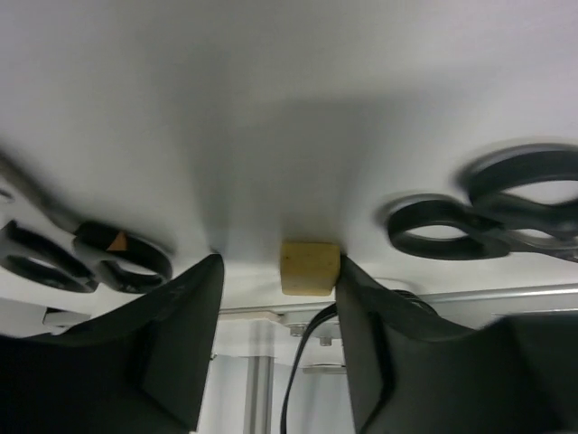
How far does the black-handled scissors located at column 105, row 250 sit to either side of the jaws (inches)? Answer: 2.2 to the left
